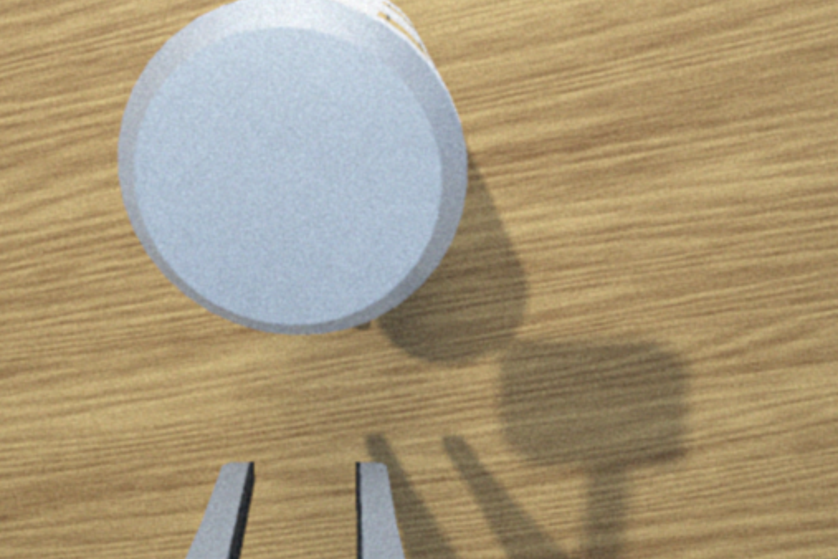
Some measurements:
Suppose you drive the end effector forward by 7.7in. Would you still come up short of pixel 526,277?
No.
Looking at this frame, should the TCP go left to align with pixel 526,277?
No.
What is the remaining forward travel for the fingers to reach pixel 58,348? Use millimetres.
Approx. 109mm.
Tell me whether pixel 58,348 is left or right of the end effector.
Left.
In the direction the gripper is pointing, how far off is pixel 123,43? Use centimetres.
Approx. 10.3cm.
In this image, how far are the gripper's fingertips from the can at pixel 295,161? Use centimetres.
Approx. 8.6cm.
